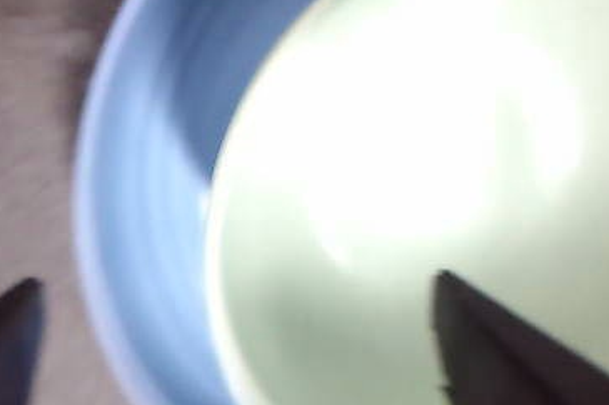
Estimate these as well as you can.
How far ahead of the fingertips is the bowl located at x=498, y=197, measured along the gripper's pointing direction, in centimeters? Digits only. 8.1
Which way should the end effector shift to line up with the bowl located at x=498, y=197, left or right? right
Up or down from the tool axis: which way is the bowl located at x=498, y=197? down
